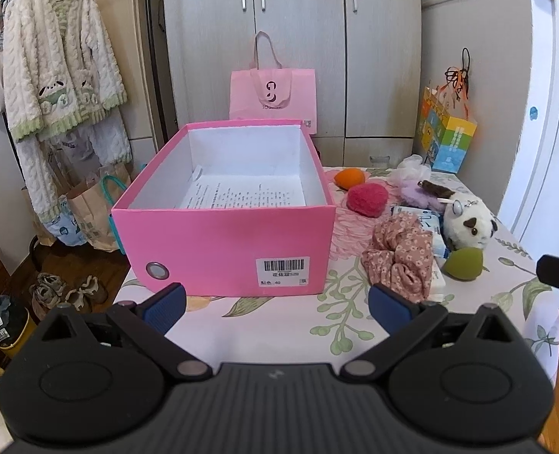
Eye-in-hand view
- Compare the depth of the surface at x=131, y=23 and the surface at x=266, y=241. Which is farther? Use a full sentence.
- Of the surface at x=131, y=23 and the surface at x=266, y=241, the one with the larger depth is the surface at x=131, y=23.
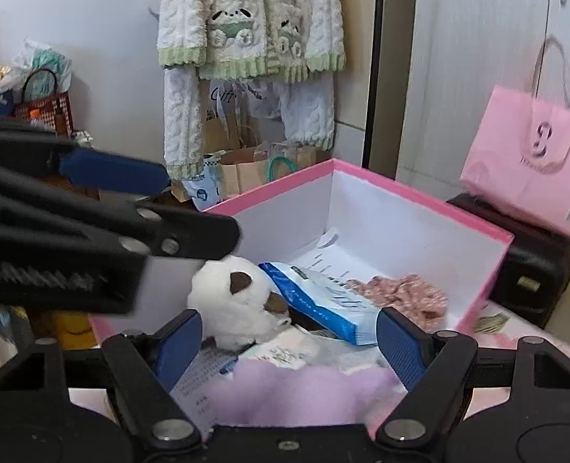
- Compare the depth of the surface at x=507, y=380 and the surface at x=76, y=128. Which is farther? Use a full sentence.
- Of the surface at x=507, y=380 and the surface at x=76, y=128, the one with the larger depth is the surface at x=76, y=128.
